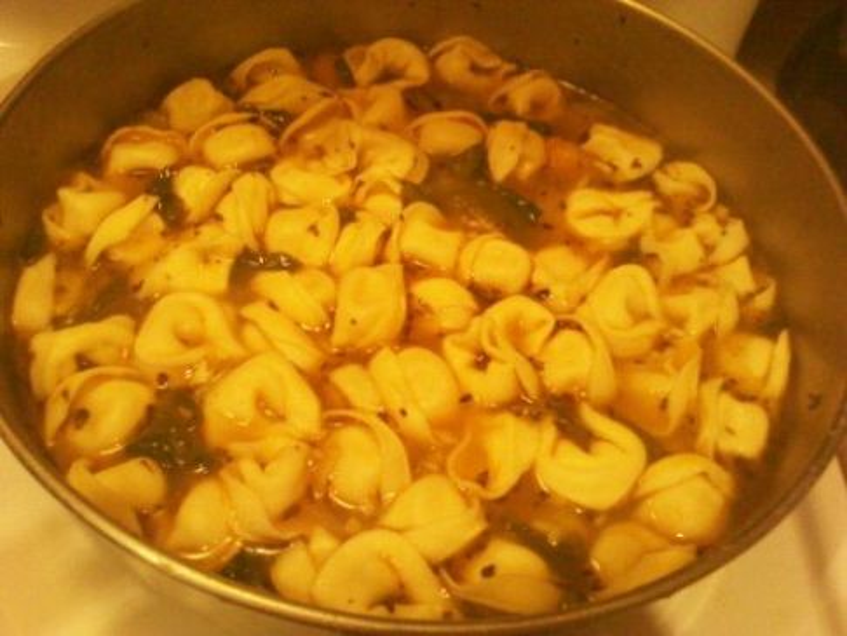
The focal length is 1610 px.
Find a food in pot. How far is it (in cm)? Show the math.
Pixel: (399, 335)
Opposite edges: (18, 283), (781, 387)
Apparent size = √((781 - 18)² + (387 - 283)²) = 770 px
Actual size ≈ 23.0 cm
Distance from the camera = focal length × actual size / apparent size = 1610 × 23.0 / 770 = 48.1 cm
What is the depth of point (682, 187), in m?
0.538
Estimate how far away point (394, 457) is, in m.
0.450
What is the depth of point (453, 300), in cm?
48.7
